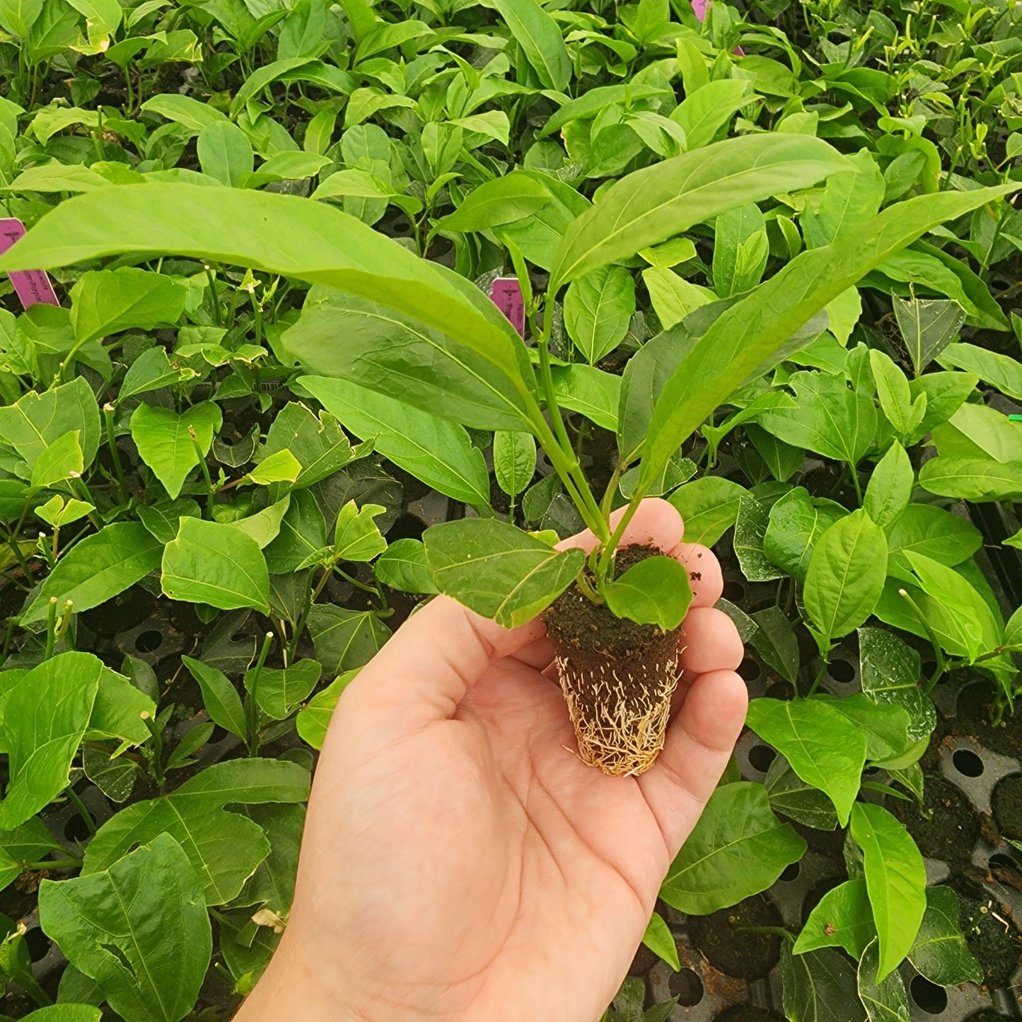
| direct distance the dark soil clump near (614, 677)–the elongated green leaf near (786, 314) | 11.9 centimeters |
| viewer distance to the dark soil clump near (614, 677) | 35.9 centimeters |
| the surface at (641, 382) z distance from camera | 37.1 centimeters |
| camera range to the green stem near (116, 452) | 47.6 centimeters |
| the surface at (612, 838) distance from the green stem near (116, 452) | 22.7 centimeters |
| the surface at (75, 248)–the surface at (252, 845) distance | 20.5 centimeters |
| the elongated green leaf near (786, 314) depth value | 28.7 centimeters |
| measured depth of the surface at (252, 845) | 39.0 centimeters |
